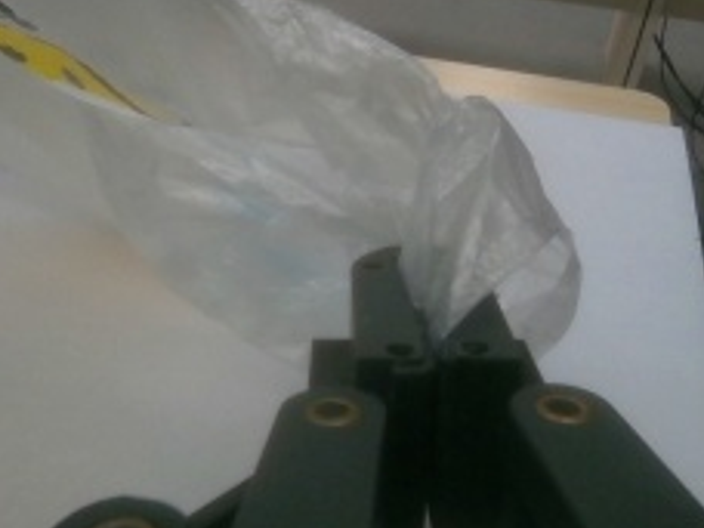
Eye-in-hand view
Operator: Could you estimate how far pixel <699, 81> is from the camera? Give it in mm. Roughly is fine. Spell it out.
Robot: One thousand eight hundred sixty-two millimetres
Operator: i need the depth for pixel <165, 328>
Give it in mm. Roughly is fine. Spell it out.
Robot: Three hundred thirteen millimetres
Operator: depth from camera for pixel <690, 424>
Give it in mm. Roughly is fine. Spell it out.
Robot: Two hundred seventy-nine millimetres
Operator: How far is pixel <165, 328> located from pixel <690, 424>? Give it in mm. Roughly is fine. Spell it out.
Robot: Two hundred thirty-three millimetres
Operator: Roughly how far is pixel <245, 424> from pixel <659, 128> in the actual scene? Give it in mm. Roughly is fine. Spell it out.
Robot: Three hundred fifty-one millimetres
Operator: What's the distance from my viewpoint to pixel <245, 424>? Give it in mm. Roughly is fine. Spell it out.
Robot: Two hundred seventy-six millimetres
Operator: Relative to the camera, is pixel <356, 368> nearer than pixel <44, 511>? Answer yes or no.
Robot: Yes
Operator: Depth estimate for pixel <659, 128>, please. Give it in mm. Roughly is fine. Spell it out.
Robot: Four hundred fifty-nine millimetres
